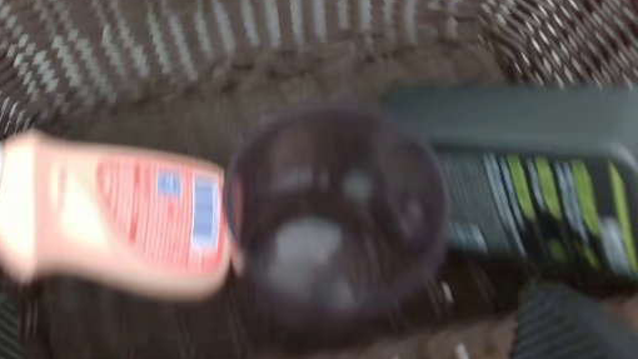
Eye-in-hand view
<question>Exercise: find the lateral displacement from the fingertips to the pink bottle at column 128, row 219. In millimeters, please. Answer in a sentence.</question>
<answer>Laterally, the pink bottle at column 128, row 219 lies away from the gripper tips by 45 mm to the left.</answer>
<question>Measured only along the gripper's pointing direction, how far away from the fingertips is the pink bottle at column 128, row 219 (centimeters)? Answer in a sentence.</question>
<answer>Counting only the direction the gripper points, the pink bottle at column 128, row 219 is ahead of the jaw tips by 13.9 cm.</answer>
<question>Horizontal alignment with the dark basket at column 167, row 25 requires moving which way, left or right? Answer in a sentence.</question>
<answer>Relative to the end effector, the dark basket at column 167, row 25 falls on the left.</answer>
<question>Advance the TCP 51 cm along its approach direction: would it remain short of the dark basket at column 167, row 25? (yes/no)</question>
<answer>No</answer>
